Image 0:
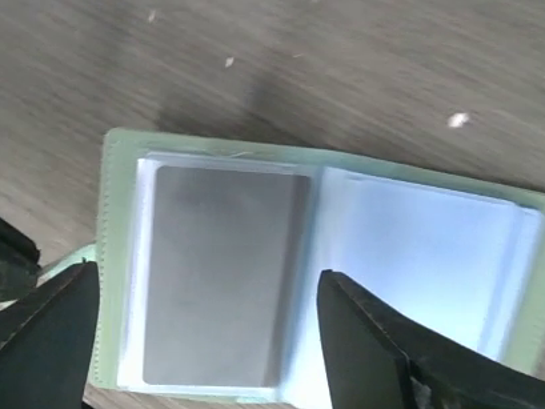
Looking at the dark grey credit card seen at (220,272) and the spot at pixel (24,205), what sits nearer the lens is the dark grey credit card seen at (220,272).
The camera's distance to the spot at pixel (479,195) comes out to 7.8 inches.
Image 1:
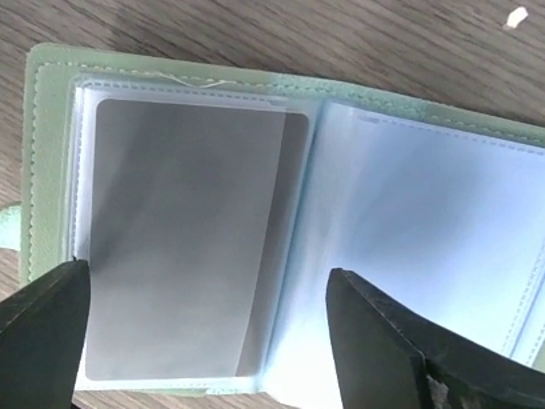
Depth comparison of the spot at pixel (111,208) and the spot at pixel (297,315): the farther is the spot at pixel (297,315).
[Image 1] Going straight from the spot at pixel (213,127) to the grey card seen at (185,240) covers 1.3 inches.
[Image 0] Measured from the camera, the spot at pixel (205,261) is 7.9 inches away.
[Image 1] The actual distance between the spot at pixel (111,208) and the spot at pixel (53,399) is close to 1.9 inches.
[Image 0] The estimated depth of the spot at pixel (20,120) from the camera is 9.3 inches.
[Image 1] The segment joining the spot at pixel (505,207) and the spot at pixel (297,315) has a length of 2.5 inches.
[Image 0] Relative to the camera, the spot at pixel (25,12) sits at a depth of 8.9 inches.
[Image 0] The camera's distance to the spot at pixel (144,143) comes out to 7.6 inches.
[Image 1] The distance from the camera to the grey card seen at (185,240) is 6.0 inches.
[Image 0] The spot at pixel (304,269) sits 8.2 inches from the camera.
